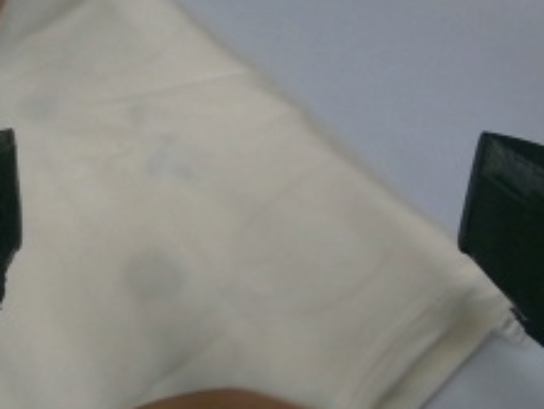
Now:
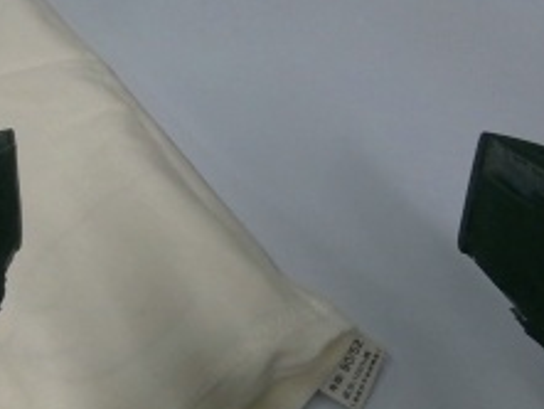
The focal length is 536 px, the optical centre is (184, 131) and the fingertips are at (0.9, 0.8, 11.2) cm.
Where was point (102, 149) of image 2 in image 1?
[287, 141]
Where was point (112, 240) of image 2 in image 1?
[307, 211]
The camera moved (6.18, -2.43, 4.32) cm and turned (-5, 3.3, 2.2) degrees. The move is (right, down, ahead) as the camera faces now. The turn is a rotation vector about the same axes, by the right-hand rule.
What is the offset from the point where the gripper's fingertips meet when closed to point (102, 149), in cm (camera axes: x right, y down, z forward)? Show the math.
Same point in image 1: (287, 141)
Lens distortion: small
With the camera's turn undone = (287, 141) rotated by (5, -3.3, -2.2) degrees = (255, 91)
Parallax in x = 255 - 102 = 153 px
Pixels from centre = 255 - 184 = 71 px
Depth = (focal length × move right - pixels from centre × move ahead) / parallax = (536 × 6.18 - 71 × 4.32) / 153 = (3312.48 - 306.72) / 153 = 3005.76 / 153 = 19.6 cm
Right of the camera = (x - centre x) × depth / focal length = (102 - 184) × 19.6 / 536 = -3.0 cm
Down from the camera = (y - centre y) × depth / focal length = (149 - 131) × 19.6 / 536 = 0.7 cm
Offset = (right, down, depth) - fingertips = (-3.0, 0.7, 19.6) - (0.9, 0.8, 11.2) = (-3.9, -0.1, 8.4) cm
Would the fingertips close on that exact spot? no
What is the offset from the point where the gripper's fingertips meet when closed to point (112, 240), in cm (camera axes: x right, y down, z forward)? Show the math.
Same point in image 1: (307, 211)
Lens distortion: small
With the camera's turn undone = (307, 211) rotated by (5, -3.3, -2.2) degrees = (276, 159)
Parallax in x = 276 - 112 = 164 px
Pixels from centre = 276 - 184 = 92 px
Depth = (focal length × move right - pixels from centre × move ahead) / parallax = (536 × 6.18 - 92 × 4.32) / 164 = (3312.48 - 397.44) / 164 = 2915.04 / 164 = 17.8 cm
Right of the camera = (x - centre x) × depth / focal length = (112 - 184) × 17.8 / 536 = -2.4 cm
Down from the camera = (y - centre y) × depth / focal length = (240 - 131) × 17.8 / 536 = 3.6 cm
Offset = (right, down, depth) - fingertips = (-2.4, 3.6, 17.8) - (0.9, 0.8, 11.2) = (-3.3, 2.8, 6.6) cm
Would the fingertips close on that exact spot? no
